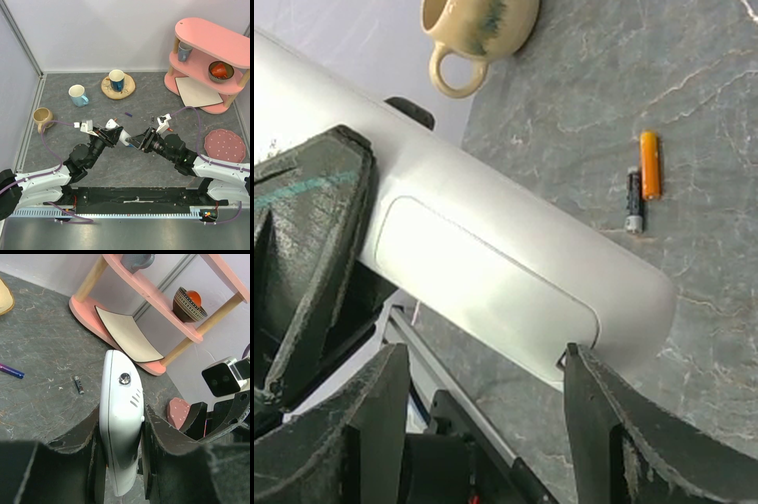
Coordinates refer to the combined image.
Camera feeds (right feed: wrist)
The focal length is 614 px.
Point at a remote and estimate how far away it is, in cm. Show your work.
Pixel: (450, 229)
Edges: (387, 279), (465, 152)
Apparent size = sqrt((465 - 387)^2 + (279 - 152)^2) = 149 px
Actual size ≈ 3.9 cm
Depth = focal length * actual size / apparent size = 614 * 3.9 / 149 = 16.1 cm
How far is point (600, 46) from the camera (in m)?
0.457
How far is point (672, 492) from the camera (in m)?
0.065
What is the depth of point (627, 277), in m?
0.148
